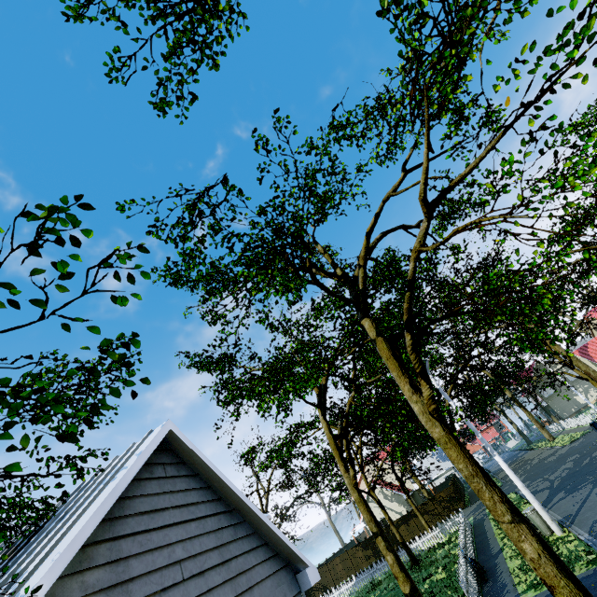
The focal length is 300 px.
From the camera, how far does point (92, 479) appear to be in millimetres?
5809

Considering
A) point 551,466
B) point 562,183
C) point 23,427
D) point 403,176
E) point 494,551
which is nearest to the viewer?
point 23,427

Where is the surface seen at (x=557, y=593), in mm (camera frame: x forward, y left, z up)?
(5285, -4583, -5227)

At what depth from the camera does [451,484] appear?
3356 cm

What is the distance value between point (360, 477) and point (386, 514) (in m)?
25.1

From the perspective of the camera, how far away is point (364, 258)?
968cm

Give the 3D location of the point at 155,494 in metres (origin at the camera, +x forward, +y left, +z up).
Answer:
(4.98, 2.39, -3.28)

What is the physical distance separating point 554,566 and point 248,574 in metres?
5.54

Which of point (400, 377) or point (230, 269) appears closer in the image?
point (230, 269)

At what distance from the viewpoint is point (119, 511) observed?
171 inches

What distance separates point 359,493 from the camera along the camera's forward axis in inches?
515

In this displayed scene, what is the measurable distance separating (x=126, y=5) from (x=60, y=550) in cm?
946

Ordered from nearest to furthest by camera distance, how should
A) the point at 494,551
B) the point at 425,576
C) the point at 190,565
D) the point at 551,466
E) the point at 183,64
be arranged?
1. the point at 190,565
2. the point at 183,64
3. the point at 494,551
4. the point at 425,576
5. the point at 551,466

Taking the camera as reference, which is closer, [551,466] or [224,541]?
[224,541]

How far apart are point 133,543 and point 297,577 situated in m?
4.04

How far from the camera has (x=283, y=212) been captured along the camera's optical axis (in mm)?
7988

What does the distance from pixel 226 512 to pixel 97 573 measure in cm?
269

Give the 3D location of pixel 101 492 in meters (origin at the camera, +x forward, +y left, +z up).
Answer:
(4.42, 2.92, -2.88)

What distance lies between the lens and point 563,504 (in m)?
15.1

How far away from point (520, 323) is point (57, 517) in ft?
34.8

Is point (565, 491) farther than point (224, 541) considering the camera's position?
Yes

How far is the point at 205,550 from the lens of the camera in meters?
5.09

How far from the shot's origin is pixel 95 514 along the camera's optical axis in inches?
150
